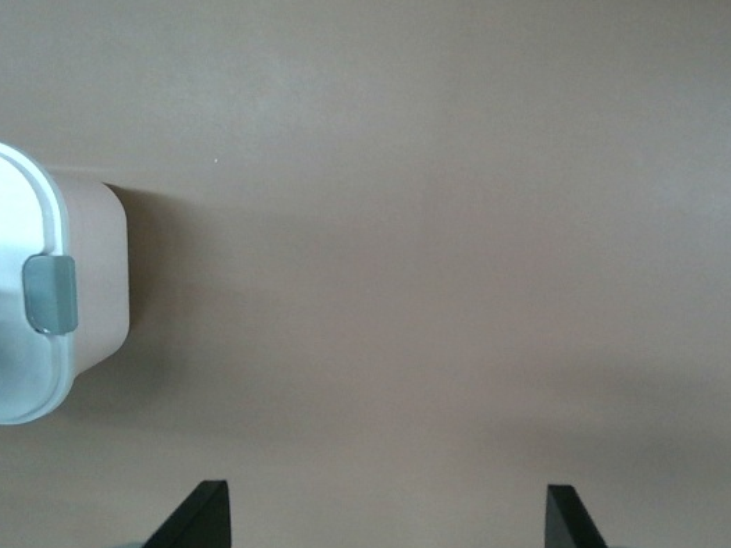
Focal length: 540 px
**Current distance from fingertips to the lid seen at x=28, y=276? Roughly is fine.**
Roughly 0.41 meters.

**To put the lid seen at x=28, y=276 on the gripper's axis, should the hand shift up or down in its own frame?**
Up.

